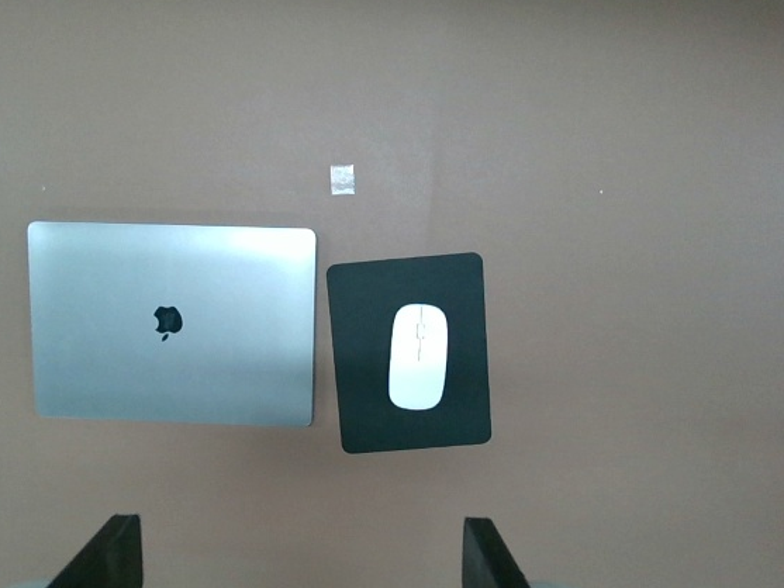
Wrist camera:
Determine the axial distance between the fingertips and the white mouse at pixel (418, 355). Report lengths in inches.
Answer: 16.5 inches
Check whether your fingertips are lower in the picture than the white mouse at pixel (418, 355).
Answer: yes
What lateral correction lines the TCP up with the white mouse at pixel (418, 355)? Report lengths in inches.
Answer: 3.8 inches right
